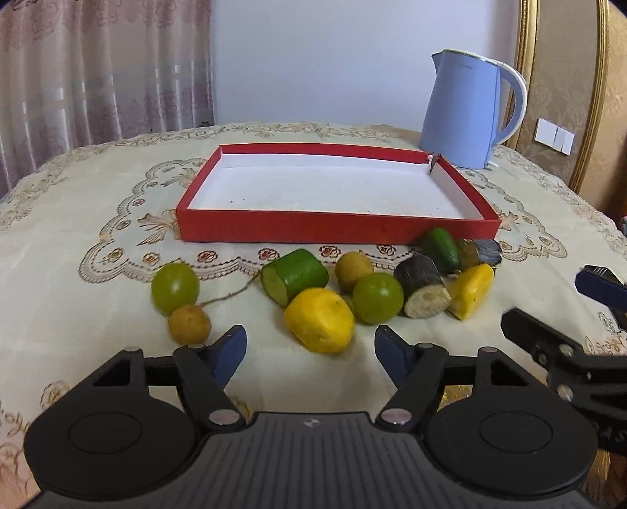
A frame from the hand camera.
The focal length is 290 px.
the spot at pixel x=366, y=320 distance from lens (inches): 7.4
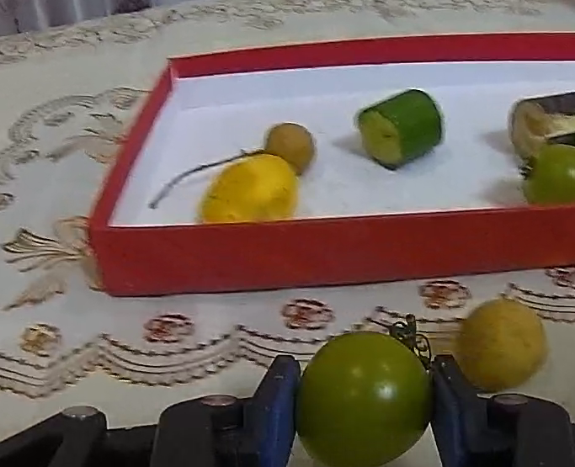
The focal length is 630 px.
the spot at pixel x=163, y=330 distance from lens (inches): 9.2
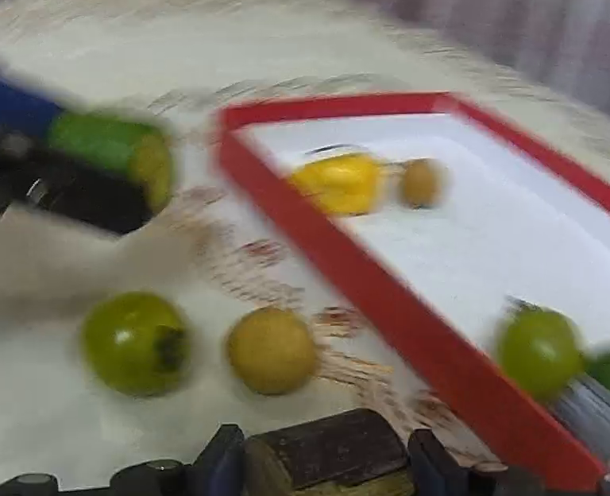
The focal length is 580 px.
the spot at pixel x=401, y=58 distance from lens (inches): 23.4
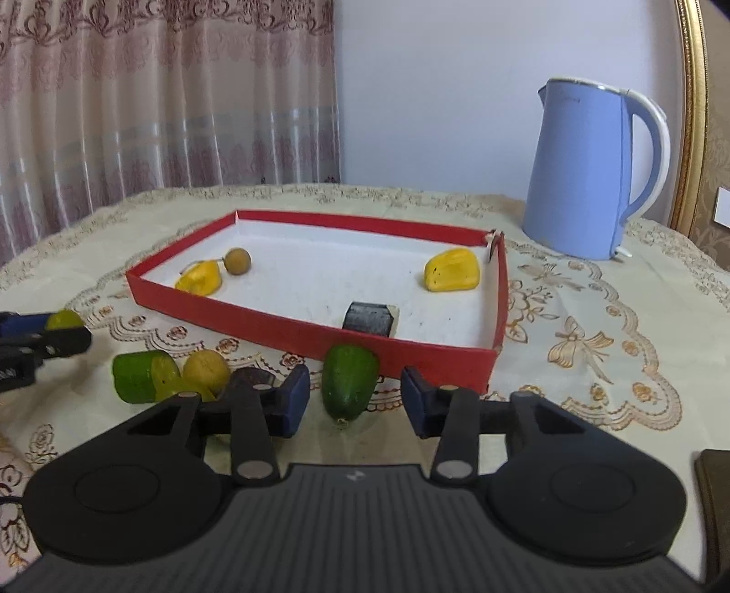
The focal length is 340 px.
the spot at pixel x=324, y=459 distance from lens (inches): 6.2
